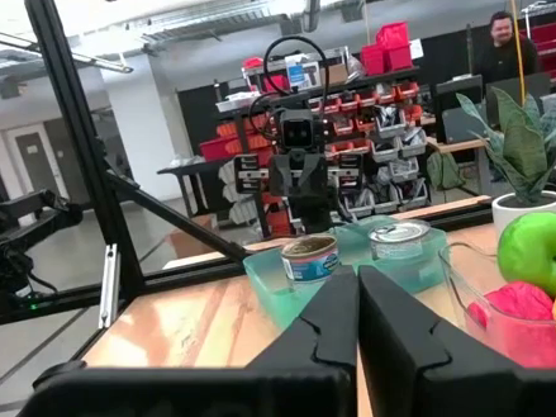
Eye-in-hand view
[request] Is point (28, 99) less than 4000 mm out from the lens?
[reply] Nope.
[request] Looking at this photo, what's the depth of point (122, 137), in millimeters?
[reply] 5127 mm.
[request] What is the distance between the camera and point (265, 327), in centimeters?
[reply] 55.0 cm.
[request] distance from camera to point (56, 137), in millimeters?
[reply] 4924 mm.
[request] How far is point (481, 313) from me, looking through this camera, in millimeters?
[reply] 301 mm.
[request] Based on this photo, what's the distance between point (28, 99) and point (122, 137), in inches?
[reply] 40.9 in.
